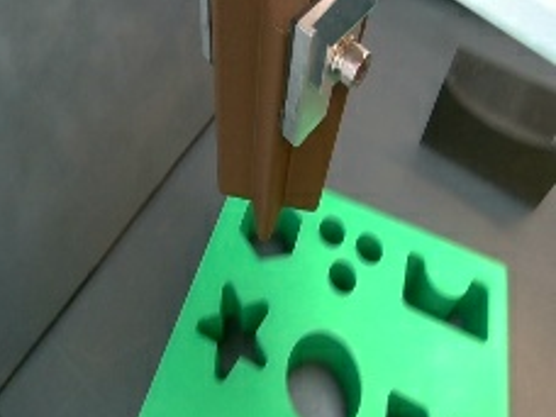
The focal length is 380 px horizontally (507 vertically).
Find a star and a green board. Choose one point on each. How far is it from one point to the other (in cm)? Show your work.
Star: at (235, 327), depth: about 33.3 cm
Green board: at (408, 325), depth: about 28.4 cm
Gap across the image: about 13.1 cm
Depth gap = 33.3 - 28.4 = 4.9 cm
Straight-line distance = sqrt(gap across the image^2 + depth gap^2) = sqrt(13.1^2 + 4.9^2) = 14.0 cm
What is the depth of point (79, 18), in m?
0.37
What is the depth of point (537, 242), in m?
0.37
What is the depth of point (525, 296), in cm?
34.3
